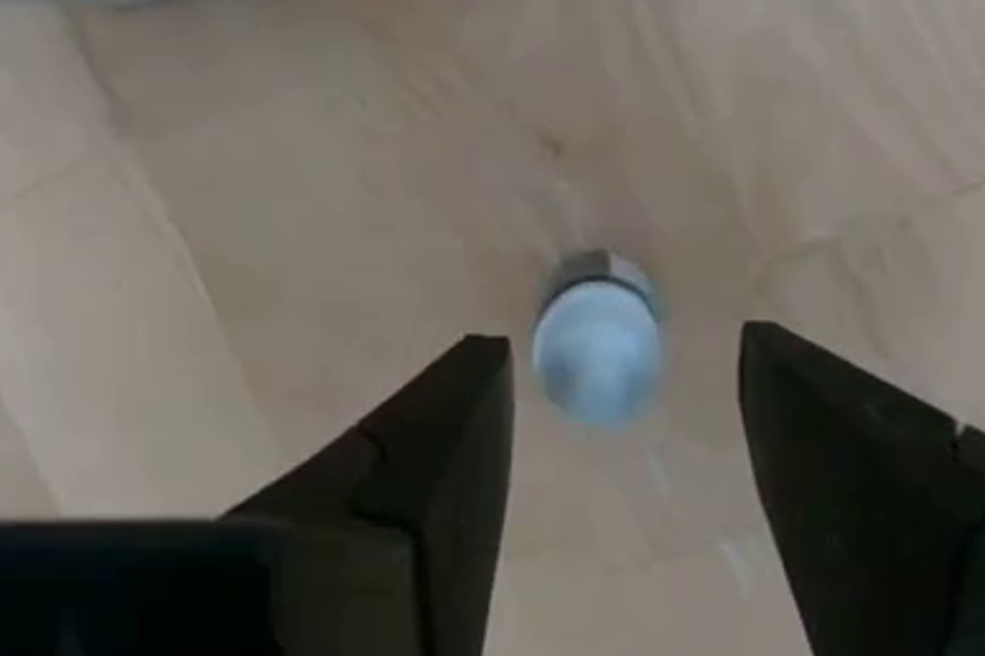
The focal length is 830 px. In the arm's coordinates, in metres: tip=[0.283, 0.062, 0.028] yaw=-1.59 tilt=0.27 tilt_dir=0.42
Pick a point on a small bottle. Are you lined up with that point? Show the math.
Small bottle: at (599, 336)
Where the gripper would land: (629, 351)
Error right in the picture ≈ -0.004 m
Error up in the picture ≈ 0.003 m
Picture right, in the arm's axes = (cos(yaw), sin(yaw)) = (cos(-1.59), sin(-1.59)) = (-0.019, -1.000)
Picture up, in the arm's axes = (-sin(yaw), cos(yaw)) = (1.000, -0.019)
Move = error right × picture right + error up × picture up = -0.004 × (-0.019, -1.000) + 0.003 × (1.000, -0.019) = (0.003, 0.004) m
Target = tip + move = (0.283, 0.062) + (0.003, 0.004) = (0.286, 0.066) m
Length of the move = √(0.003² + 0.004²) = 0.005 m
Lined up (within 0.02 m)? 0.005 < 0.02, so yes
